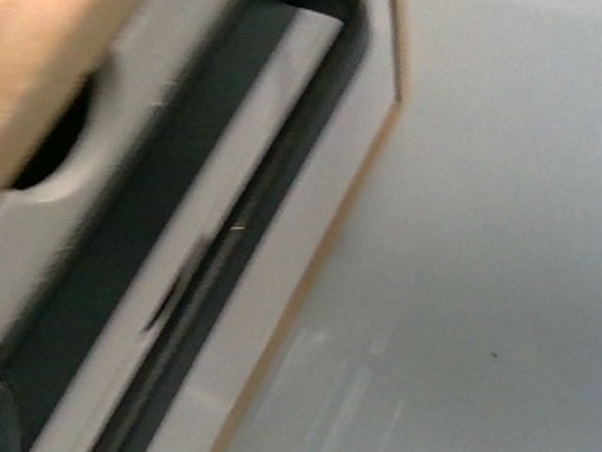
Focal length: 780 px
Input: The spot at (498, 410) is less than 70 centimeters from camera, true?
Output: yes
Input: For this image, determine the depth of the spot at (187, 313).
Output: 17.5 centimeters
Input: the camera and the spot at (519, 305) more than 20 centimeters apart?
Output: yes
